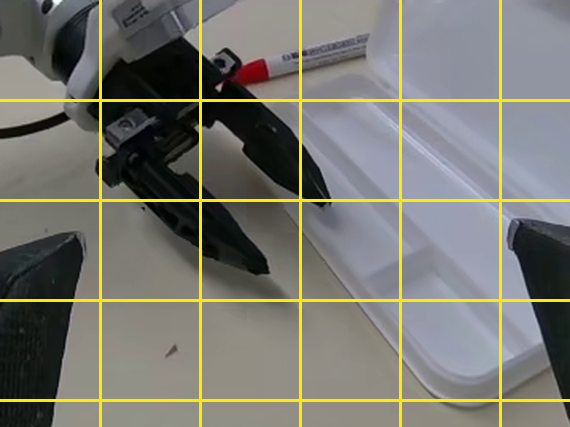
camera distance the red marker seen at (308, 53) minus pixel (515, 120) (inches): 4
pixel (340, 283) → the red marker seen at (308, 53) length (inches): 7
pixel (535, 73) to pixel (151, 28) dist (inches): 7
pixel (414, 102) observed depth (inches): 14
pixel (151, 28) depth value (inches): 9
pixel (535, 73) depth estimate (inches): 11
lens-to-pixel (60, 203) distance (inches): 13
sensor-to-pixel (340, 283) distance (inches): 11
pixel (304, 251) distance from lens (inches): 12
